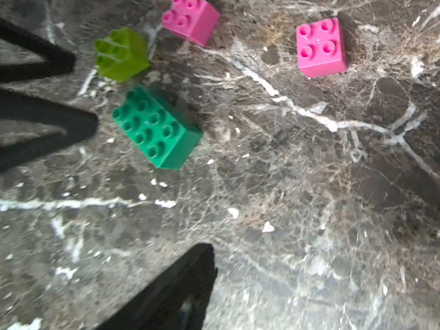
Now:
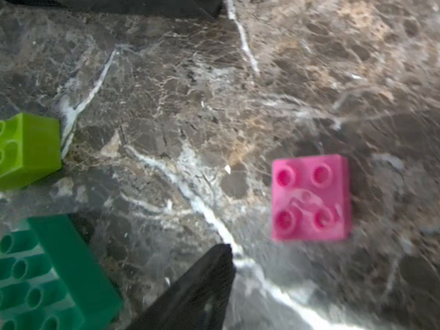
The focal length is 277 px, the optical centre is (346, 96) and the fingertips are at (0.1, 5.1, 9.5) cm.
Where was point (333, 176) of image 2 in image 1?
[333, 26]
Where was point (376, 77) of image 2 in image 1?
out of view
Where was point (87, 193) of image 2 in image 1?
[170, 77]
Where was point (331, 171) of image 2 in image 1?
[332, 23]
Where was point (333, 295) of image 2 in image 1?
[337, 106]
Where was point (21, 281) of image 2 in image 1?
[143, 112]
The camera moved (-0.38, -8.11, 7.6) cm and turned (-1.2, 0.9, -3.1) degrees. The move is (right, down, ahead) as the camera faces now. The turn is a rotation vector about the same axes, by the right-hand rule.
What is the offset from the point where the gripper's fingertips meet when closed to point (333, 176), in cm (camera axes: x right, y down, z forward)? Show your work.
Match in image 1: (333, 26)
Lens distortion: small, but non-square pixels can throw off triangulation
Depth by eye ≈ 11.6 cm
Right of the camera ≈ -0.6 cm
Down from the camera ≈ 3.1 cm
Offset = (right, down, depth) - fingertips = (-0.6, 3.1, 11.6) - (0.1, 5.1, 9.5) = (-0.7, -2.0, 2.1) cm
Between the fingers? no
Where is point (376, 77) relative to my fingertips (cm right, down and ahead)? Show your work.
Match in image 1: out of view, so can't triangulate
Depth by eye ≈ 14.7 cm
Right of the camera = (x - centre x) · depth / focal length = (376 - 346) · 14.7 / 277 = 1.6 cm
Down from the camera = (y - centre y) · depth / focal length = (77 - 96) · 14.7 / 277 = -1.0 cm
Offset = (right, down, depth) - fingertips = (1.6, -1.0, 14.7) - (0.1, 5.1, 9.5) = (1.5, -6.1, 5.2) cm
Between the fingers? no
